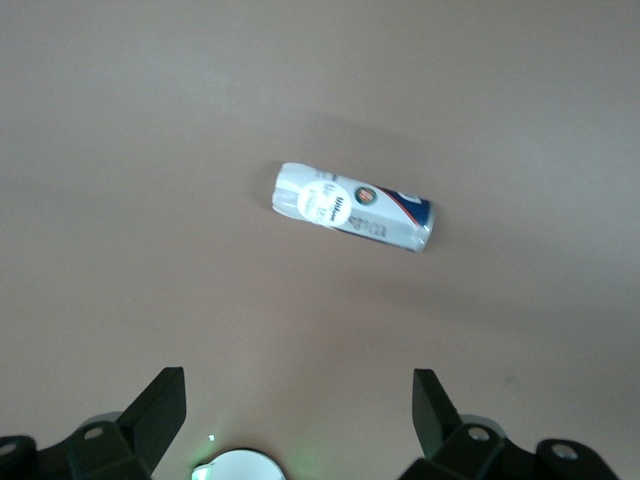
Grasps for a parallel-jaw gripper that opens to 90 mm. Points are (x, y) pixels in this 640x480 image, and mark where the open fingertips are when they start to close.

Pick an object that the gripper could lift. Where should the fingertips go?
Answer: [[343, 237], [362, 175]]

